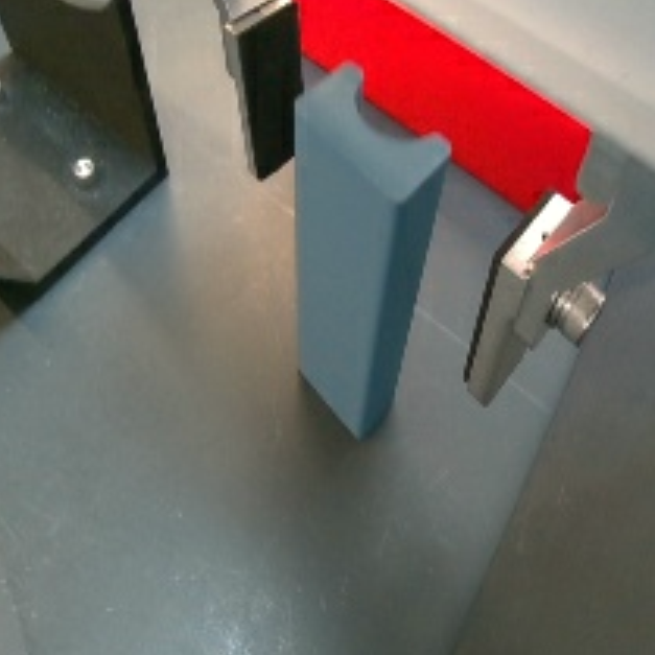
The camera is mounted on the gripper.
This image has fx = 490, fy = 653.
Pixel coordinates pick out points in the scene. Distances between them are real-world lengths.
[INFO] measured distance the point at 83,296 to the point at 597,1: 21.9 centimetres
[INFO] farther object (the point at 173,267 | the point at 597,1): The point at 173,267
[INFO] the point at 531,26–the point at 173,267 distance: 19.2 centimetres
